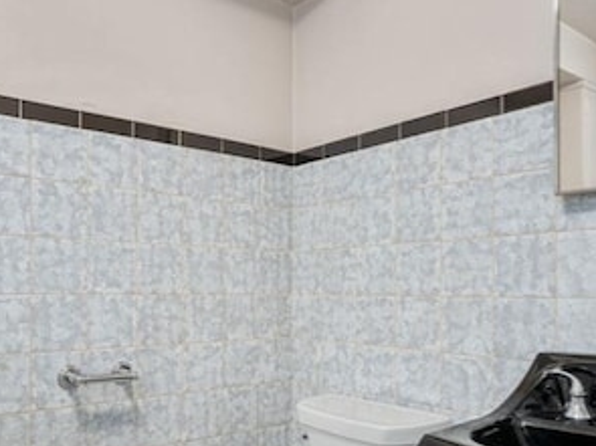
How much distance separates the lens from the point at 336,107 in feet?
7.04

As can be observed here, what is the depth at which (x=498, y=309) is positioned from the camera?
159cm

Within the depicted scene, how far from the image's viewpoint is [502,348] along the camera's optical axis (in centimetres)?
157

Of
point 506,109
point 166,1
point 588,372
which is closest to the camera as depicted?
point 588,372

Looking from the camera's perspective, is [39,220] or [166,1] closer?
[39,220]

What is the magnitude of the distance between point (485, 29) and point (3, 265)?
1.44 meters

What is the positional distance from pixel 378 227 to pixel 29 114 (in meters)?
1.07

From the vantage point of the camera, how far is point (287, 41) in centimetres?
233

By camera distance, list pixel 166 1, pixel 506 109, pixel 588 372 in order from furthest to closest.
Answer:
pixel 166 1 > pixel 506 109 > pixel 588 372

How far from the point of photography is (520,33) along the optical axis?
1.66 m

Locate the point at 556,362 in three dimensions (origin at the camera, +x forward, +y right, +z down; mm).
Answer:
(1441, 601, 332)

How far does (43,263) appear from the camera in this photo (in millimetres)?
1617

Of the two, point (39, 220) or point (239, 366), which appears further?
point (239, 366)

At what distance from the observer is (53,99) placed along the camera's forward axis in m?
1.70

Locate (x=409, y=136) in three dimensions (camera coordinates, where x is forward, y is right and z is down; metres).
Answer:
(1.88, 0.33, -0.25)

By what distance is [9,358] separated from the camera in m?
1.53

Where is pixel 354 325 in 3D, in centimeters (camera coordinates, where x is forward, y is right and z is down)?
(195, 18, 34)

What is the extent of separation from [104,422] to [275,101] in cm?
127

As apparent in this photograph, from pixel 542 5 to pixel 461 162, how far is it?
1.37 feet

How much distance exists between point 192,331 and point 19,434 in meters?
0.61

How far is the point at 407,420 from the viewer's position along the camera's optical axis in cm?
164

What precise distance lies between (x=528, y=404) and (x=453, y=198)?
0.59 metres

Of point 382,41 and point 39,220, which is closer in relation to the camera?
point 39,220
